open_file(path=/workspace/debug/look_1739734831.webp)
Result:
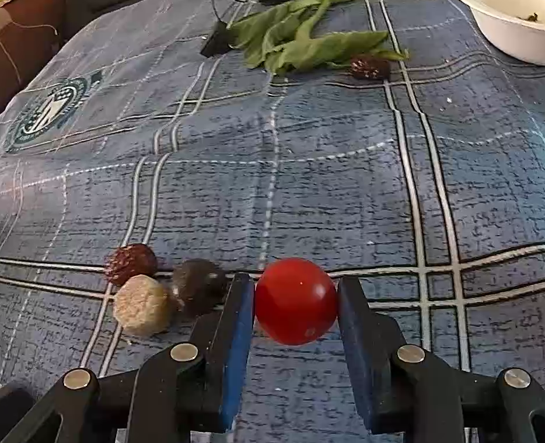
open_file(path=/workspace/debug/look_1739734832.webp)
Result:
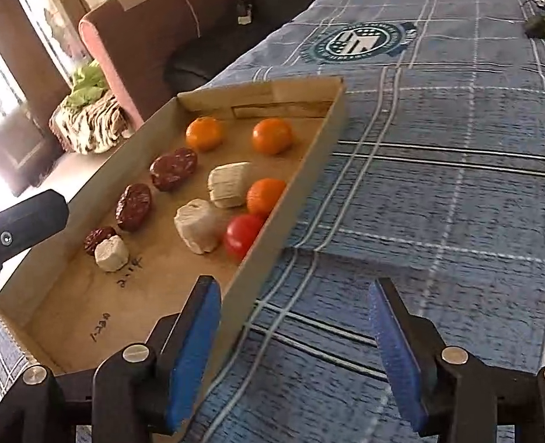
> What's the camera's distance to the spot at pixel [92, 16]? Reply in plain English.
Roughly 1152 millimeters.
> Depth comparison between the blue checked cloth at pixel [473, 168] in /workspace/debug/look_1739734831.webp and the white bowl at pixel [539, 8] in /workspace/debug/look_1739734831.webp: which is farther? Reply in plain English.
Farther: the white bowl
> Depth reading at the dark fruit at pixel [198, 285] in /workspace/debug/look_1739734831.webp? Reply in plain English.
148 millimeters from the camera.
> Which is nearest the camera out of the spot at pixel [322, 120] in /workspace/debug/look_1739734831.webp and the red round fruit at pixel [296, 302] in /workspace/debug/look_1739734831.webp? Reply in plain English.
The red round fruit at pixel [296, 302] in /workspace/debug/look_1739734831.webp, I think.
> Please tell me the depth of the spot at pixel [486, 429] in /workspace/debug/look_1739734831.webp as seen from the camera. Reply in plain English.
It's roughly 62 millimeters from the lens.
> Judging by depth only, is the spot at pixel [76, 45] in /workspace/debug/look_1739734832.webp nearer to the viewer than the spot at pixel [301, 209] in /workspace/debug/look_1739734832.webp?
No.
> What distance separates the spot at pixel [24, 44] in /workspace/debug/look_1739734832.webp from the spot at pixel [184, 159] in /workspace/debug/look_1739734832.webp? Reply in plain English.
About 3260 millimeters.
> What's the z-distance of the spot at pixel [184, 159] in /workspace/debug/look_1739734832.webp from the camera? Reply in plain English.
304 millimeters, roughly.
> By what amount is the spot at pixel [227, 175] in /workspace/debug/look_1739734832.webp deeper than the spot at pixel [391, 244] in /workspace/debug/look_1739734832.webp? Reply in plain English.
About 44 millimeters further away.
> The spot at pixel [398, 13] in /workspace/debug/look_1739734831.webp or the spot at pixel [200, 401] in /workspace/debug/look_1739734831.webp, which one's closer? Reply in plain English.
It's the spot at pixel [200, 401] in /workspace/debug/look_1739734831.webp.
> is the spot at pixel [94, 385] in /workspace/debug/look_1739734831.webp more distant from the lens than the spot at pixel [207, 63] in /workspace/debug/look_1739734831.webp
No.
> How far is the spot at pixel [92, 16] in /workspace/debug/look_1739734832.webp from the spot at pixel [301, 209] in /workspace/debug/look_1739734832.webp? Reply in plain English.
They're about 1440 millimeters apart.
